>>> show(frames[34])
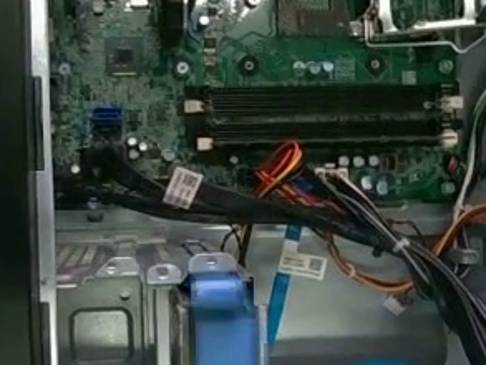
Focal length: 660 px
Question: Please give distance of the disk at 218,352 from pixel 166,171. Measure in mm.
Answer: 154 mm

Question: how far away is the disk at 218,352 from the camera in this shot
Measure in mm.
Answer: 239 mm

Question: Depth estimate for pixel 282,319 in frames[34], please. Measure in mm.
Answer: 405 mm

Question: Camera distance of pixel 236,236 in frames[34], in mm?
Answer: 329 mm

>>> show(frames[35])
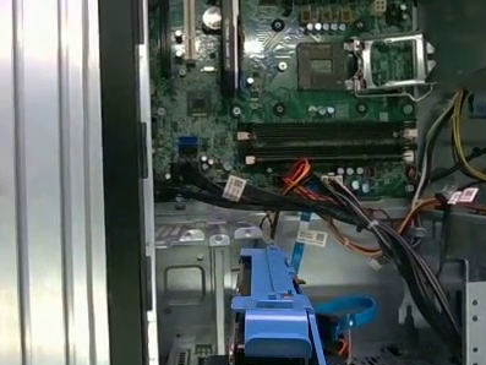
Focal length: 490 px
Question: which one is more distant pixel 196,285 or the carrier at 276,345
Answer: Pixel 196,285

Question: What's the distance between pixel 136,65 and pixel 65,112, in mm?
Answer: 195 mm

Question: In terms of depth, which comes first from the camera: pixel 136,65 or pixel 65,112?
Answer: Pixel 136,65

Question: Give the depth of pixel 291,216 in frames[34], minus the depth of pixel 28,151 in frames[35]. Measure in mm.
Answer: -117 mm

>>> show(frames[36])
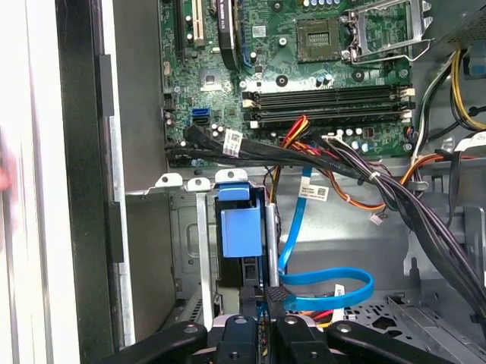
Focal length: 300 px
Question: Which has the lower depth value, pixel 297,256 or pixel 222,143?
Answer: Pixel 222,143

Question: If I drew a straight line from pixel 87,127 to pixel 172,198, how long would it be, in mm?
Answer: 176 mm

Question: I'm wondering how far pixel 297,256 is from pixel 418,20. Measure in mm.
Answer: 249 mm

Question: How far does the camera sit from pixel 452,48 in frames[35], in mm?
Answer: 391 mm

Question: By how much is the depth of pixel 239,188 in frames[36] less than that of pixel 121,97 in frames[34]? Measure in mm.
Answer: 210 mm

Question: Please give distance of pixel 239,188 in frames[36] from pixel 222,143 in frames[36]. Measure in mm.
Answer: 85 mm

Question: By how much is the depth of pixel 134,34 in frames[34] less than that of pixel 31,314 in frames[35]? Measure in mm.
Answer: 69 mm

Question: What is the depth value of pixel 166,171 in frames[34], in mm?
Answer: 372 mm

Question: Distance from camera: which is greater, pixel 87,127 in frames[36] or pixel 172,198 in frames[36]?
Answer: Pixel 172,198 in frames[36]

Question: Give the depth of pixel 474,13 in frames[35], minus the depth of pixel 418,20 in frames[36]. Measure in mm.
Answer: 91 mm

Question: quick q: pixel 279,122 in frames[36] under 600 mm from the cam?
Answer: Yes

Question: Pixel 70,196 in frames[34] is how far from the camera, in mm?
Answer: 355 mm

